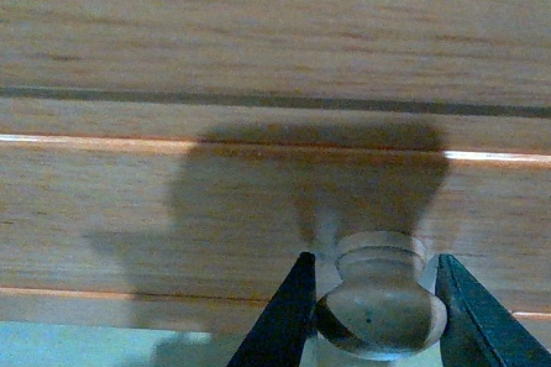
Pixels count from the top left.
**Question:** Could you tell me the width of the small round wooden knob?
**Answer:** 2.0 centimetres

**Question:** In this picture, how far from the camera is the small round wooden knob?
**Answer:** 8.3 centimetres

